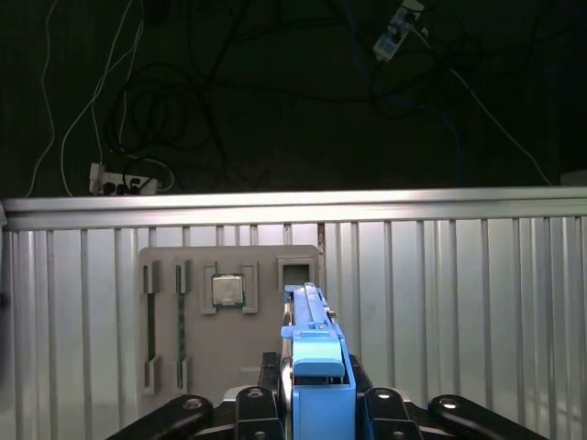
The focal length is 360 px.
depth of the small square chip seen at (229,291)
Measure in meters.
0.408 m from the camera.

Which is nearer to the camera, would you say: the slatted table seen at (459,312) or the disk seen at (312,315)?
The disk, I think.

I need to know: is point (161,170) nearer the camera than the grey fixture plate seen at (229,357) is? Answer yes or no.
no

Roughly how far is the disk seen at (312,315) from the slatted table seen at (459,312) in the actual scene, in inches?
My estimate is 13.2 in.

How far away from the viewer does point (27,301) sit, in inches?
Somewhere near 16.5 in.

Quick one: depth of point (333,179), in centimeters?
126.9 cm.

